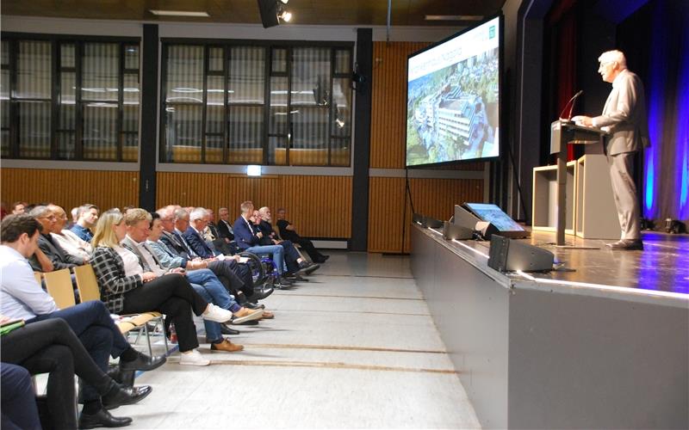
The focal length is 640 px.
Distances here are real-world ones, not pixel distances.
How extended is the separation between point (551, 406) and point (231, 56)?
12053 millimetres

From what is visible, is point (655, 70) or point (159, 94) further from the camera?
point (159, 94)

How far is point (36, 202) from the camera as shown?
13328mm

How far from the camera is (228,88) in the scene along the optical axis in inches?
517

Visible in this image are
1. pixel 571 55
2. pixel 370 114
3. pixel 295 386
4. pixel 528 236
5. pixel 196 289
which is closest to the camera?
pixel 295 386

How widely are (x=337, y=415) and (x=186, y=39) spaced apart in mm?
11378

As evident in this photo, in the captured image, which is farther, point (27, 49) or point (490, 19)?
point (27, 49)

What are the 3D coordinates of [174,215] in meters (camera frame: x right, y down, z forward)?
(-1.53, 0.00, 5.77)

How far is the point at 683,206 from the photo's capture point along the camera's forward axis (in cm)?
763

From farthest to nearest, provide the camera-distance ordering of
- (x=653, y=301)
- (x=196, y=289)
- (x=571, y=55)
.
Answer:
(x=571, y=55), (x=196, y=289), (x=653, y=301)

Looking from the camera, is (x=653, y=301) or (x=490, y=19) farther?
(x=490, y=19)

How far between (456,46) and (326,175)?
4.58 metres

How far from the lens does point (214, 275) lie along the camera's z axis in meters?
4.97

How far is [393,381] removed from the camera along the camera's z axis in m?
3.82

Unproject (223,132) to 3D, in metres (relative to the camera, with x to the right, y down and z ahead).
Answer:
(-2.49, -1.71, 13.18)

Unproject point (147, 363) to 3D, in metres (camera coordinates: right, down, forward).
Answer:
(-1.09, 0.82, 3.54)

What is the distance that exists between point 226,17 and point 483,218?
8.90m

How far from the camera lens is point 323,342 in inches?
191

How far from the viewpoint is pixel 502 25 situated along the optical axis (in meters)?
8.02

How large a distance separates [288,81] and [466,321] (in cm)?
1038

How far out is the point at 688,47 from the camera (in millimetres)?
7566

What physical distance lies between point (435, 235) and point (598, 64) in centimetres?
369

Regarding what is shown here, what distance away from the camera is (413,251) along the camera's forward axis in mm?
9672
